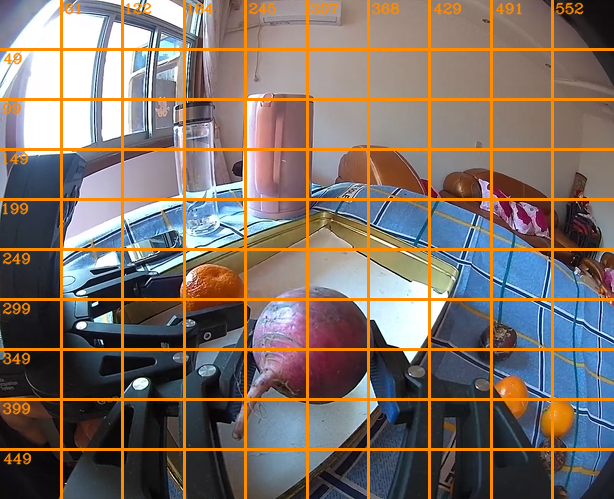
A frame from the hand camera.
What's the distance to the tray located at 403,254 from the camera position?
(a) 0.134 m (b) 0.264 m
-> b
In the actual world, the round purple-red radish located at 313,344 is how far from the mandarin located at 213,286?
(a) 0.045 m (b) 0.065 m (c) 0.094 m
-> c
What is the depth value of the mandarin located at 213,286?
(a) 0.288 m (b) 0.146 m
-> b
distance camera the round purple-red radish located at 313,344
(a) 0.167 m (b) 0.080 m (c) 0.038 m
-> b
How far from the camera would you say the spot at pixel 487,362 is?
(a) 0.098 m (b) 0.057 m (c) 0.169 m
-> c
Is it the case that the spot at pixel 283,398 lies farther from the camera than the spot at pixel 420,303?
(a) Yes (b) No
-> b
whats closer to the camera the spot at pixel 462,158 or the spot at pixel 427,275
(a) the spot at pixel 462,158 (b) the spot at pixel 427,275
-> b
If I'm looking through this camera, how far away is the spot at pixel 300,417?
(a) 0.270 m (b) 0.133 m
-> b
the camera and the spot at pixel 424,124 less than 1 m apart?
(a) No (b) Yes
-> a
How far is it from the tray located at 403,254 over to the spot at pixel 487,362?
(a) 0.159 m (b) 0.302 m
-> a
